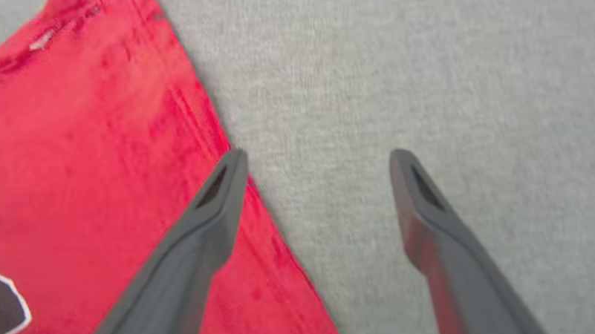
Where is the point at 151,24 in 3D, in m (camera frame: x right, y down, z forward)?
(-0.076, -0.074, 0.184)

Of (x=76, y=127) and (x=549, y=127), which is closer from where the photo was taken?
(x=549, y=127)

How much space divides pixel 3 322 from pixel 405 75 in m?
0.224

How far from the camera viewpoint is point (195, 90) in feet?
0.590

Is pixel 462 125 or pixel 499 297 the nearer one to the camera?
pixel 499 297

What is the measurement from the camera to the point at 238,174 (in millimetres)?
95

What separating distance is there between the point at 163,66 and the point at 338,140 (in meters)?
0.094

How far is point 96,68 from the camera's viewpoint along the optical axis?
18.5cm

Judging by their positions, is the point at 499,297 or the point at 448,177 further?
the point at 448,177

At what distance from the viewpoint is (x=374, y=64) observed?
0.172 m

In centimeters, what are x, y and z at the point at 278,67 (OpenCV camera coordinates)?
(-0.9, -5.1, 17.9)

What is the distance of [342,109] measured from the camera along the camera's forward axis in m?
0.173

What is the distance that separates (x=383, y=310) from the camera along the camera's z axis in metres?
0.166

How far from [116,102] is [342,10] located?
0.122 meters

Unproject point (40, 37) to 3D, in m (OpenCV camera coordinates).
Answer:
(-0.140, -0.071, 0.193)

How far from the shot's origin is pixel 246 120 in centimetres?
17.9

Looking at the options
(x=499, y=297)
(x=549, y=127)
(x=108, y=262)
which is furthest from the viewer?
(x=108, y=262)

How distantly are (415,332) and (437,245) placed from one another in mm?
104

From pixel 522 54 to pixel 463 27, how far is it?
30 mm

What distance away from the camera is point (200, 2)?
189 mm

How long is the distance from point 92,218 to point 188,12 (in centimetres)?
11.5

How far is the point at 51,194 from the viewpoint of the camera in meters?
0.182

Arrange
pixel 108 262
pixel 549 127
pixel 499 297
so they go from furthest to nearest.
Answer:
1. pixel 108 262
2. pixel 549 127
3. pixel 499 297
